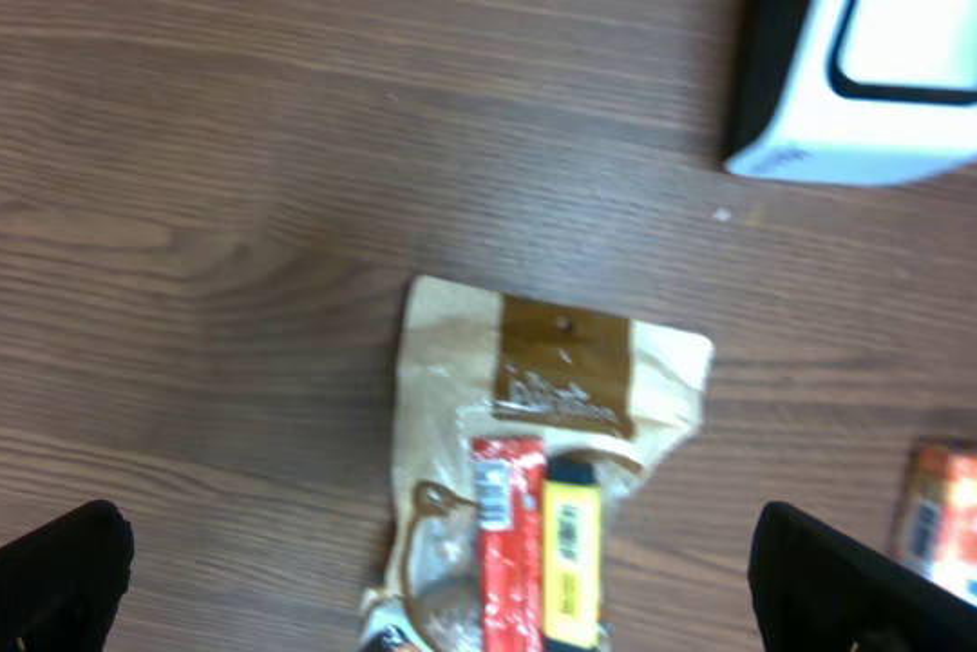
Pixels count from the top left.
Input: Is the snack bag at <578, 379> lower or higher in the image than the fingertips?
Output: higher
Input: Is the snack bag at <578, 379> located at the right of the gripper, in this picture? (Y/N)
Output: Y
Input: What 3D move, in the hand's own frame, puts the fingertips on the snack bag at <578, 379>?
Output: right 71 mm, down 73 mm, forward 169 mm
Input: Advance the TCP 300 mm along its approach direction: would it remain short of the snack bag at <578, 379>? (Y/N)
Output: N
